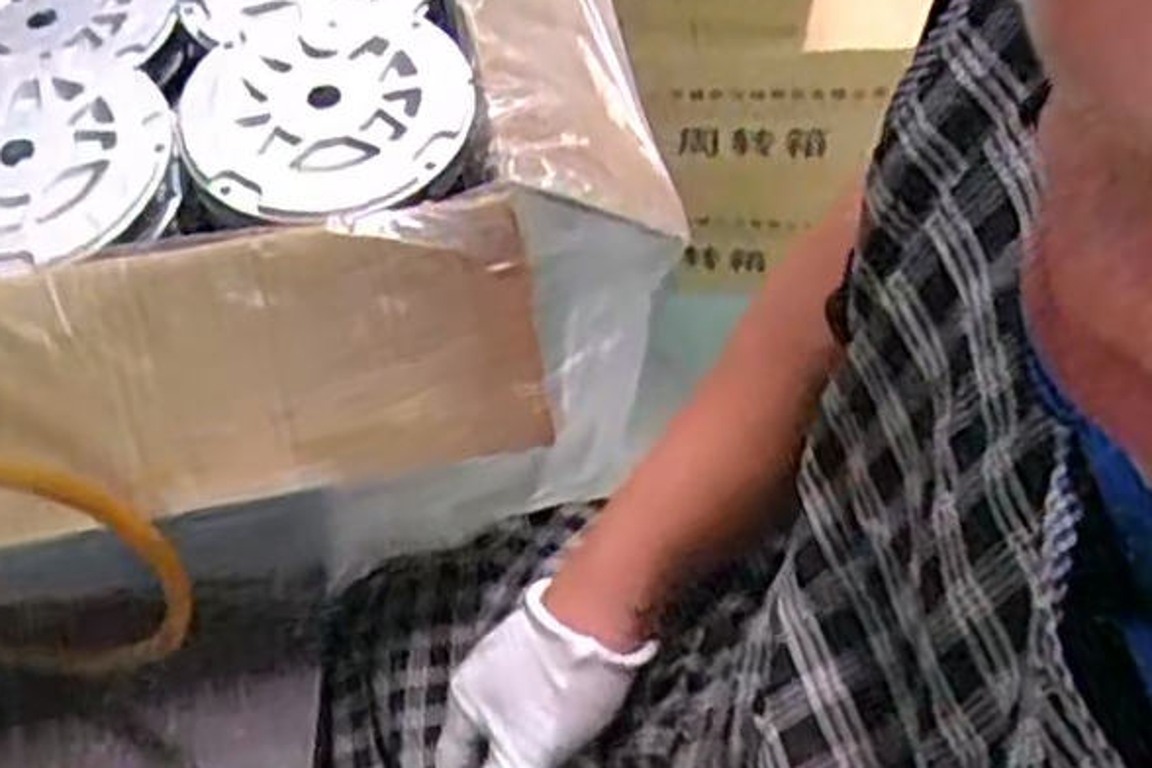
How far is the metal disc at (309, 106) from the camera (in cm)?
60.7
